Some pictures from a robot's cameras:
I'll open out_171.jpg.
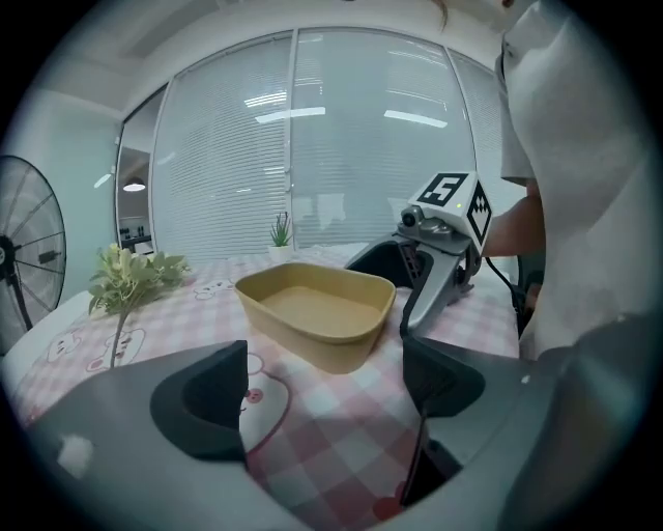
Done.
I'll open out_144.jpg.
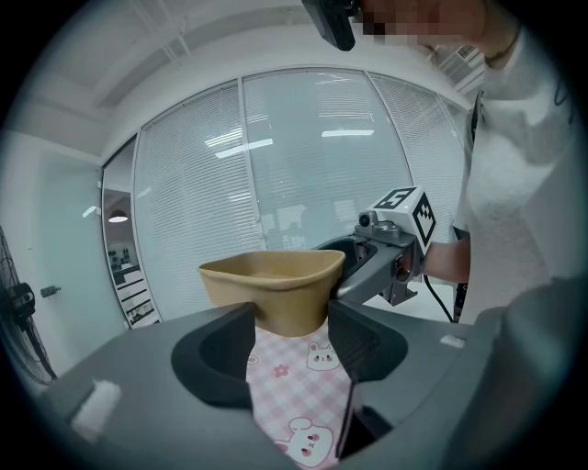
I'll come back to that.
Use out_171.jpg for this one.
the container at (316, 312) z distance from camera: 7.1 inches
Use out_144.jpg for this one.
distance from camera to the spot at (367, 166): 30.9 inches
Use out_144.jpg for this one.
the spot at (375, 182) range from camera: 31.1 inches
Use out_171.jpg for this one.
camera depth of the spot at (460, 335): 5.2 inches
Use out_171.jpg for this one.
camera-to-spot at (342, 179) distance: 28.2 inches
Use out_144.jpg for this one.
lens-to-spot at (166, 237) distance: 32.1 inches
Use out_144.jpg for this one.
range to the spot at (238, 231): 31.8 inches
